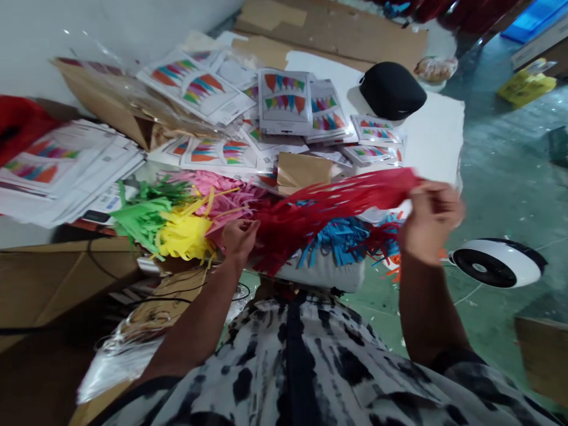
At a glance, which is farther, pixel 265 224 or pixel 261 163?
pixel 261 163

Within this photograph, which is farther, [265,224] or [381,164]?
[381,164]

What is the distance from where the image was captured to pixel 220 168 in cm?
55.4

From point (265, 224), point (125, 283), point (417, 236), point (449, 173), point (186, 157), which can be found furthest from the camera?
point (125, 283)

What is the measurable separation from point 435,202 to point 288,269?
0.436 meters

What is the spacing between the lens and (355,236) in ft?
1.856

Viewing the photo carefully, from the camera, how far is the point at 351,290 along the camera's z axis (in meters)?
0.539

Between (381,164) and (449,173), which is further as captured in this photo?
(449,173)

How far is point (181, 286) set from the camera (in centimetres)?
64.8

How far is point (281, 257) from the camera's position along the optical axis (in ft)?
1.748

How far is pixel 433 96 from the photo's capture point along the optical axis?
2.600ft

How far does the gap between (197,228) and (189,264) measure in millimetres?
201

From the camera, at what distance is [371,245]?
1.853ft

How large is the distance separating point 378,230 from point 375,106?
2.249 ft

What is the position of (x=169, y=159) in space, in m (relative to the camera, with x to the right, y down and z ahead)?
(-0.334, -0.209, 0.570)

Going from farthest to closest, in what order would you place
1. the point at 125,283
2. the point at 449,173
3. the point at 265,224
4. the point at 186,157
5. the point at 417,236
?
the point at 125,283 → the point at 449,173 → the point at 186,157 → the point at 265,224 → the point at 417,236

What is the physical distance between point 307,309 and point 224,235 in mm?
309

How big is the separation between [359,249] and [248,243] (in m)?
0.362

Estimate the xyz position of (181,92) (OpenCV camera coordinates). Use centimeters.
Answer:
(-25.4, -39.7, 48.3)

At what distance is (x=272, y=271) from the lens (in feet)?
1.735

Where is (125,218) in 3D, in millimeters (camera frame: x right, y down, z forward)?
(-391, 17, 489)

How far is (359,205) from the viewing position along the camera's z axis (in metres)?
0.294

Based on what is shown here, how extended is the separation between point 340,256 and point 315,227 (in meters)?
0.181
